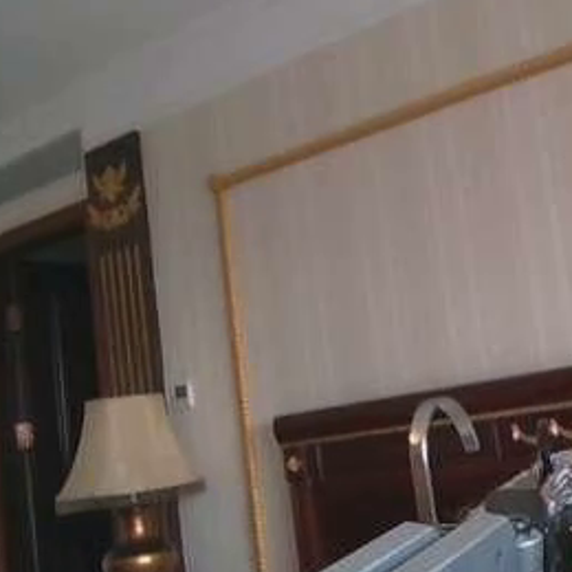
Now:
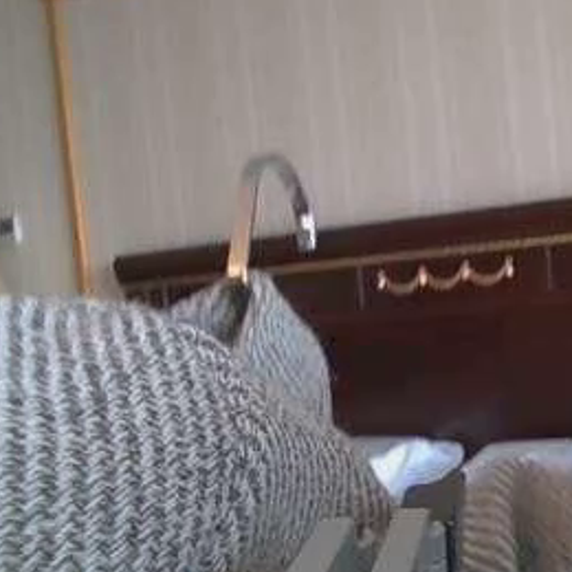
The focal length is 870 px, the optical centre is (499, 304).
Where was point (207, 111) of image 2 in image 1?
[353, 281]
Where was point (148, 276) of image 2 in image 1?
[304, 434]
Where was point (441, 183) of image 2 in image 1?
[567, 338]
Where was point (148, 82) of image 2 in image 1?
[301, 258]
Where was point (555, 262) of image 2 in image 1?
out of view
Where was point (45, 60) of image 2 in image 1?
[214, 244]
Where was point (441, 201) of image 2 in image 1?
[568, 354]
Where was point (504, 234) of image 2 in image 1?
out of view
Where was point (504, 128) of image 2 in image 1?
out of view
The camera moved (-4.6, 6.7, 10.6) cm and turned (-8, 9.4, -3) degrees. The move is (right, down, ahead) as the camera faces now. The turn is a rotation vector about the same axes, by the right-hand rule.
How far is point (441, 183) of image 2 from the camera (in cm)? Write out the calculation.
In image 1: (567, 338)
Lens distortion: small
Corrected for the turn = (567, 338) rotated by (8, -9.4, 3) degrees = (425, 216)
Shift in y = 216 - 183 = 33 px
Pixels from centre = 216 - 304 = -88 px
Depth = (focal length * move down - pixels from centre * move ahead) / shift = (870 * 6.7 - (-88) * 10.6) / 33 = (5829 - (-932.8)) / 33 = 6761.8 / 33 = 204.9 cm
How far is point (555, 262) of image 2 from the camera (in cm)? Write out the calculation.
In image 1: out of view, so can't triangulate
Depth ≈ 193.2 cm
